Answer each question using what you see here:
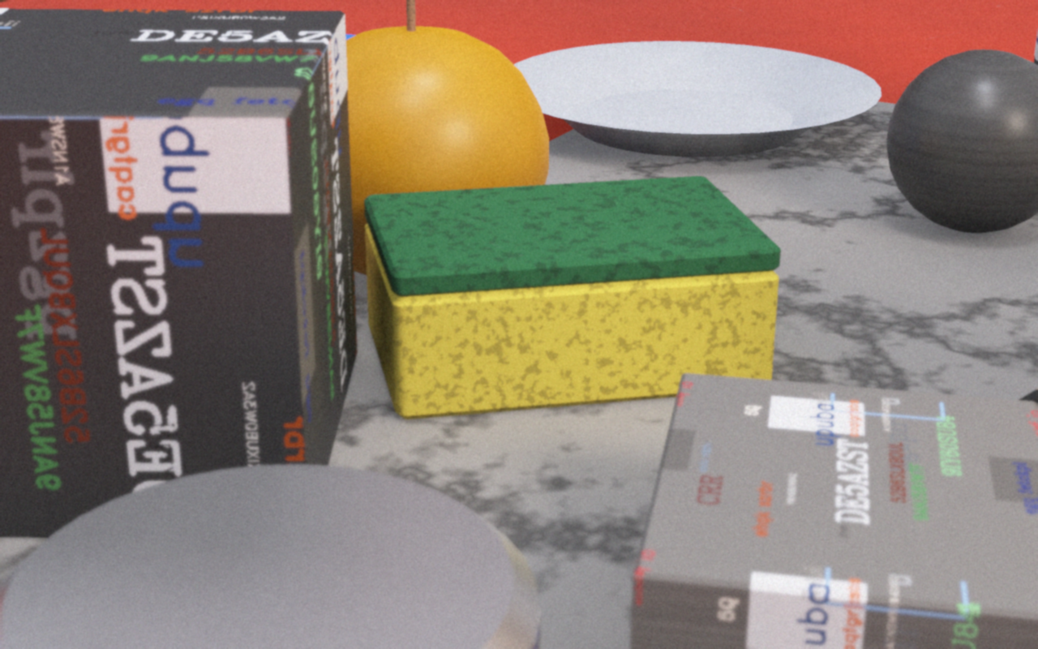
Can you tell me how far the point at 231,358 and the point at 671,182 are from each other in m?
0.158

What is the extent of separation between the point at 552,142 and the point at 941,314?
0.200 metres

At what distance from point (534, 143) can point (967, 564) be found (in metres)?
0.211

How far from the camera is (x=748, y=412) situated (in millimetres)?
313

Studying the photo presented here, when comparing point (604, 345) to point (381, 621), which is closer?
point (381, 621)

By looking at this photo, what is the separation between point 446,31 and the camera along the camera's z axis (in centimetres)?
44.6

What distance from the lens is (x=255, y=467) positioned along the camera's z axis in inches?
10.95

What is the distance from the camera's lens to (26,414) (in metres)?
0.313

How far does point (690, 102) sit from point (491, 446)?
1.004 ft

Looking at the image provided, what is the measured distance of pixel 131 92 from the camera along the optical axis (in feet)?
0.995

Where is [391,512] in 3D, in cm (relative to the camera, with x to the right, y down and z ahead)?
(-2.1, 3.1, 26.4)

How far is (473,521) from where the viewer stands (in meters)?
0.261

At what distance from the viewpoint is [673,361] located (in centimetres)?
38.2

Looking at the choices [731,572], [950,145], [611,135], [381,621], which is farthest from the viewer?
[611,135]

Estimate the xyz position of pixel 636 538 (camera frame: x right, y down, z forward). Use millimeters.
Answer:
(24, 44, 326)

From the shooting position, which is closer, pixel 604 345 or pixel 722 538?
pixel 722 538

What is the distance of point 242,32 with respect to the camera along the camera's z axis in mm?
354
